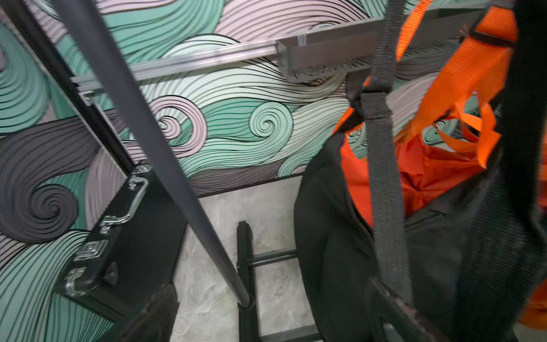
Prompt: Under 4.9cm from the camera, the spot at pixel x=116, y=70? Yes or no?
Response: no

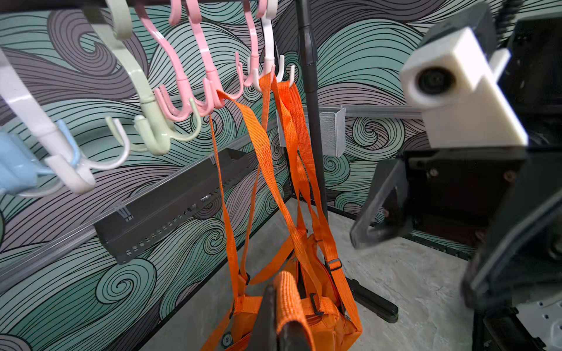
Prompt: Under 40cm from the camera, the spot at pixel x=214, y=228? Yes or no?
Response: no

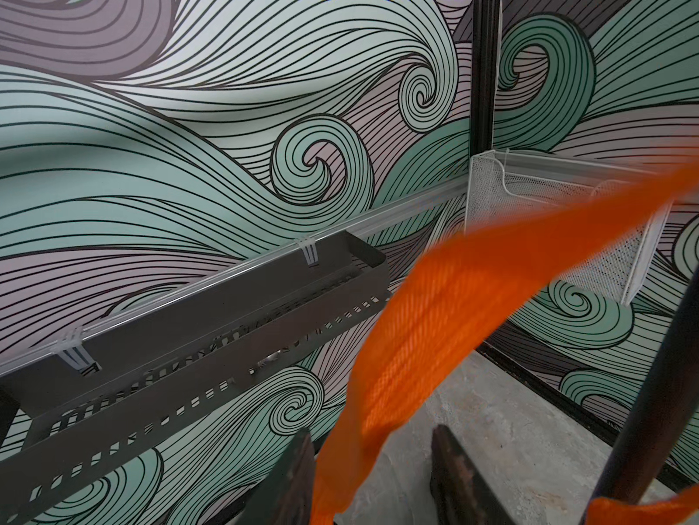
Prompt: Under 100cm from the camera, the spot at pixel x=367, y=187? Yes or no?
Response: yes

